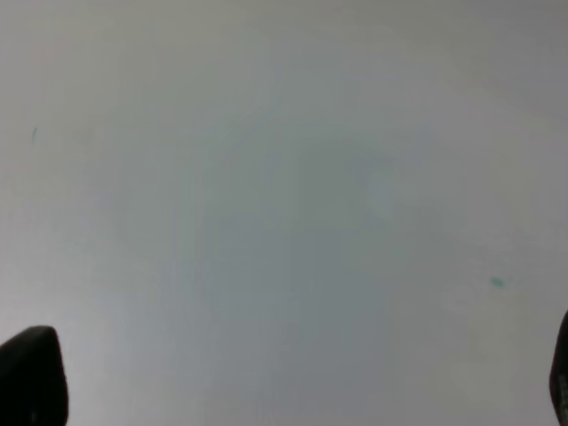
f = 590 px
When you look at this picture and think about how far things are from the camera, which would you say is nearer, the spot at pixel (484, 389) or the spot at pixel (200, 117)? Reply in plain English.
The spot at pixel (484, 389), it seems.
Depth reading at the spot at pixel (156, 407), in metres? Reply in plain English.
Somewhere near 0.336 m.
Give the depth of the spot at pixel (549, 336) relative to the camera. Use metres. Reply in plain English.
It's about 0.389 m away.
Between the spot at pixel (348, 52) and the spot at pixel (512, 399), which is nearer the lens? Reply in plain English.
The spot at pixel (512, 399), I think.
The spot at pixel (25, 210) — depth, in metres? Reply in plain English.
Roughly 0.389 m.
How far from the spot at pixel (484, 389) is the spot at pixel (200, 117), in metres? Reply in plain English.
0.271 m or so.
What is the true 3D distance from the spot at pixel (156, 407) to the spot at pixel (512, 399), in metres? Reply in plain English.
Estimated: 0.212 m.
